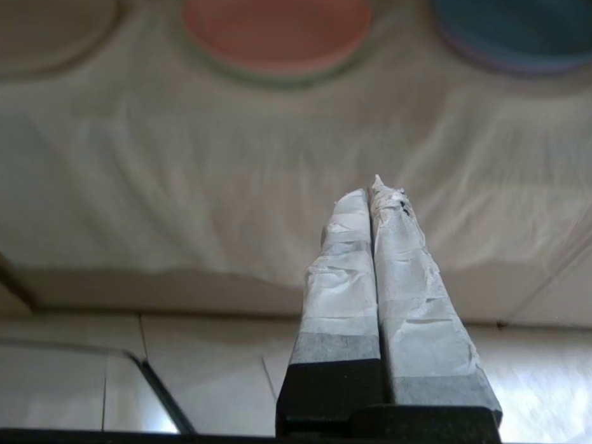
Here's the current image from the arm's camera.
<question>Checking: how far is the cloth seen at <257, 182> from my camera right now? Report lengths in meters. Roughly is fine.</question>
<answer>0.43 m</answer>
<question>The spot at pixel <161, 116> is it farther from camera than the spot at pixel <219, 418>? (yes/no)</question>
<answer>No</answer>
<question>Which is farther out, the spot at pixel <509, 88> or the spot at pixel <187, 381>?</question>
<answer>The spot at pixel <187, 381></answer>
<question>What's the depth to the spot at pixel <287, 189>? Report lengths in meters. Roughly is fine.</question>
<answer>0.43 m</answer>
<question>Can you tell how far the spot at pixel <559, 167> is from the camera? Report lengths in meters. Roughly is fine.</question>
<answer>0.41 m</answer>
<question>Tell me how far it is between the cloth seen at <257, 182> and the spot at pixel <161, 116>. Report lengths in meters. Roughly is fine.</question>
<answer>0.11 m</answer>
